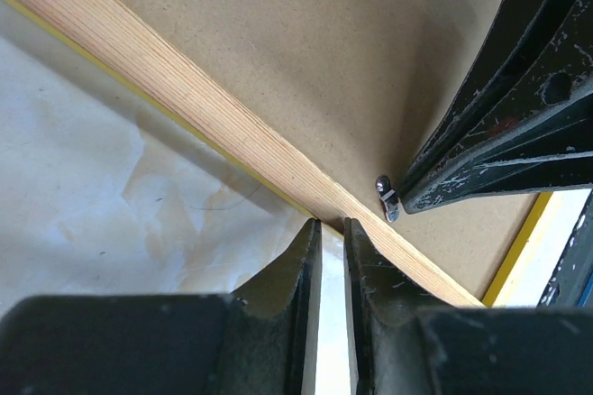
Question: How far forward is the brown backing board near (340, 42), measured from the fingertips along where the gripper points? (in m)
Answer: 0.049 m.

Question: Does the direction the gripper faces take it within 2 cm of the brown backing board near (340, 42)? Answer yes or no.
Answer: No.

